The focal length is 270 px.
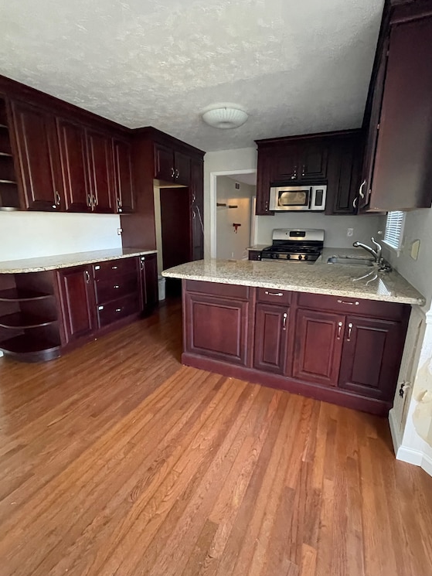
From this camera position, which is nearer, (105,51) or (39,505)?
(39,505)

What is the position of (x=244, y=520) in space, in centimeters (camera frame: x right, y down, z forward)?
(14, 109, 129)

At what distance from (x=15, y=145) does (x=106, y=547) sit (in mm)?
3048

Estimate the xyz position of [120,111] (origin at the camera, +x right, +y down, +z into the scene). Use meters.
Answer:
(-1.03, -1.92, 2.97)

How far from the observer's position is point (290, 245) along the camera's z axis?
164 inches

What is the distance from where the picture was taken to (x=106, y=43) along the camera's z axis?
1.79 metres

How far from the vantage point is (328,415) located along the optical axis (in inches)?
77.0

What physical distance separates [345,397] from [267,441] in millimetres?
714

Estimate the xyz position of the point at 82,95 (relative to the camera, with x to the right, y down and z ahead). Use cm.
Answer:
(-127, -184, 261)

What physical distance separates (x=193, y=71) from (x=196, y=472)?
2.77 metres

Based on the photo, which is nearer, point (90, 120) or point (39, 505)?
point (39, 505)

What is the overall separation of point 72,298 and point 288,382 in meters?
2.28

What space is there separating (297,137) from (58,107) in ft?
9.30

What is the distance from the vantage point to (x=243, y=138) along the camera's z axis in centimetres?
384

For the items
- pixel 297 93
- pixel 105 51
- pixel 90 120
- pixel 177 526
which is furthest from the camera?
pixel 90 120

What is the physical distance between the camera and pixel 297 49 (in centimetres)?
181

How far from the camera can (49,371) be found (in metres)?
2.57

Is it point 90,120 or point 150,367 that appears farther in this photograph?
point 90,120

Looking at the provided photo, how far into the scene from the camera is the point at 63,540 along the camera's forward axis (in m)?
1.22

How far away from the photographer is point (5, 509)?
1.36m

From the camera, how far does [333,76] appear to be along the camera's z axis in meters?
2.15

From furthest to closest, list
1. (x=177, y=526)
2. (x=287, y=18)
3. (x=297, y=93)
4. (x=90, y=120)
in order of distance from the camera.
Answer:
(x=90, y=120) > (x=297, y=93) > (x=287, y=18) > (x=177, y=526)

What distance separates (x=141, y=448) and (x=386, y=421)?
1662 millimetres
